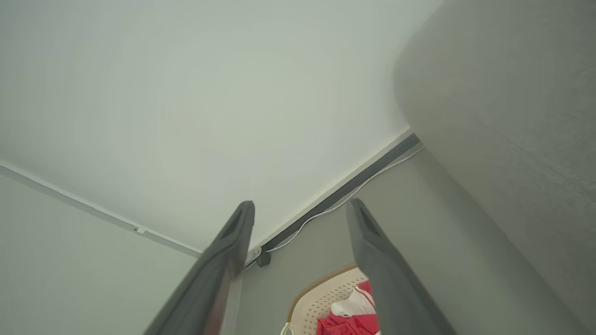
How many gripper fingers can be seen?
Two gripper fingers can be seen.
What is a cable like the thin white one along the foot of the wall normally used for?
It is normally used to carry electricity or a signal.
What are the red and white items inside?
A pale basket with holes
Could you check which is nearer to the camera, the spot at pixel (349, 318) or the point at (517, 238)? Answer in a sentence.
It looks like the point at (517, 238) is nearer.
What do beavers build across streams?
Beavers build dams across streams.
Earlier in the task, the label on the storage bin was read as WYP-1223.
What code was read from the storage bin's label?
WYP-1223
